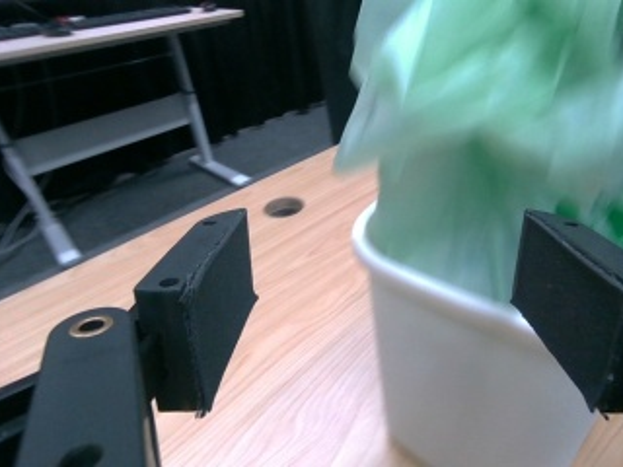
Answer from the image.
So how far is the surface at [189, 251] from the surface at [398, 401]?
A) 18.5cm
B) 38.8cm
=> A) 18.5cm
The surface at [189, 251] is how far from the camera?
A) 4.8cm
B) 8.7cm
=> B) 8.7cm
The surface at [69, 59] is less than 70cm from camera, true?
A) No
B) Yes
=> A) No
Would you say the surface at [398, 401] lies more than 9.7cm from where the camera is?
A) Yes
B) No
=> A) Yes
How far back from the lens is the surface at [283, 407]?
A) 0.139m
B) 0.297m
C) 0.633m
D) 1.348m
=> B) 0.297m
